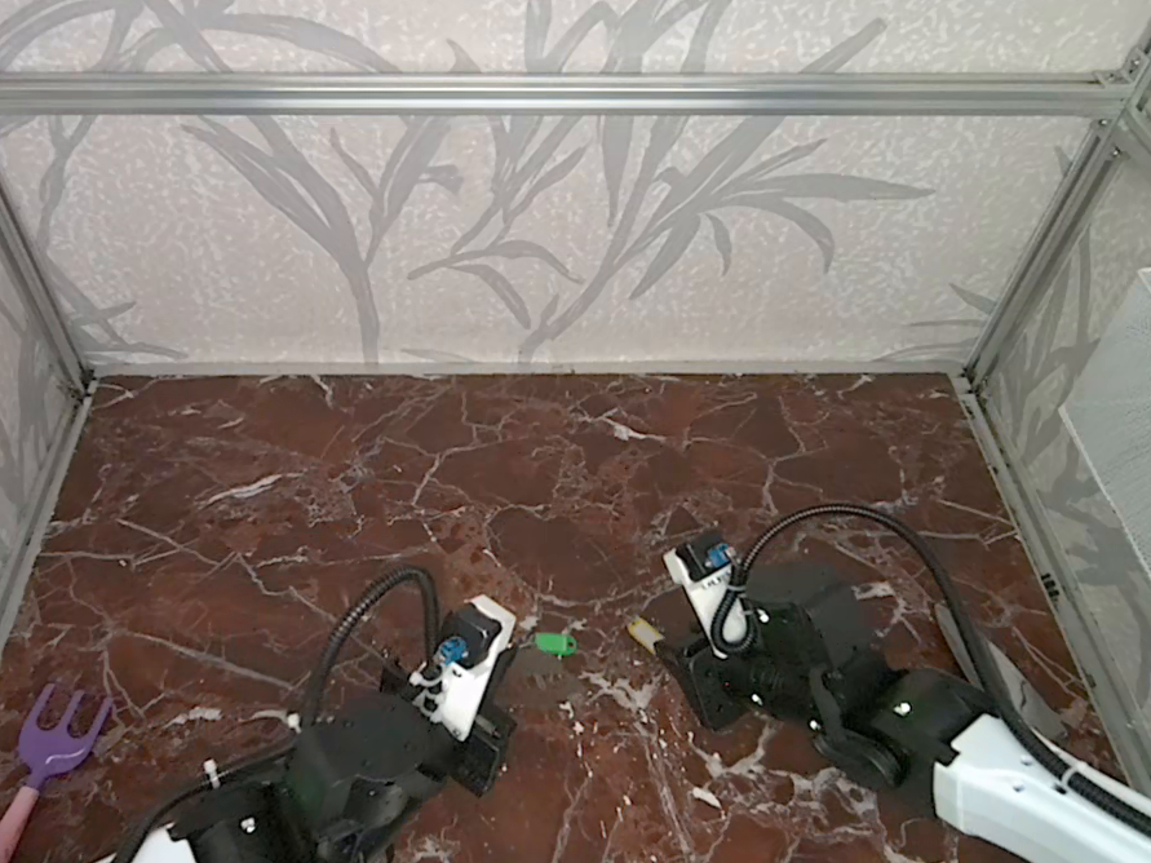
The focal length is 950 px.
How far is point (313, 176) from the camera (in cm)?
106.4
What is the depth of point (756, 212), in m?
1.114
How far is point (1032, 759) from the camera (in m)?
0.541
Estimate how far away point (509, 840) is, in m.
0.865
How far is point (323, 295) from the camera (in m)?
1.191
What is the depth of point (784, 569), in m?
0.666
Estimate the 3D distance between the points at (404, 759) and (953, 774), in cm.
31.8
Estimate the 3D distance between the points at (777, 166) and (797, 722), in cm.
64.9
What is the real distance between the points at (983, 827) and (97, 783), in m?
0.747
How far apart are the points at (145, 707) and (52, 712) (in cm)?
8.9
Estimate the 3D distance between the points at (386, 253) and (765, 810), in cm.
73.7
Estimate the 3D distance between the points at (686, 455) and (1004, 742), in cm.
62.7
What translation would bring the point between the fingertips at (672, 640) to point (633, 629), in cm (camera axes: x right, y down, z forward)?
-1.0, 2.0, 15.9
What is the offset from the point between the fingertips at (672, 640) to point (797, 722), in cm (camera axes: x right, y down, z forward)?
5.7, 2.6, -16.5
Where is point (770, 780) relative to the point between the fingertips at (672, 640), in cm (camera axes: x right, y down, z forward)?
10.5, 14.5, 6.0
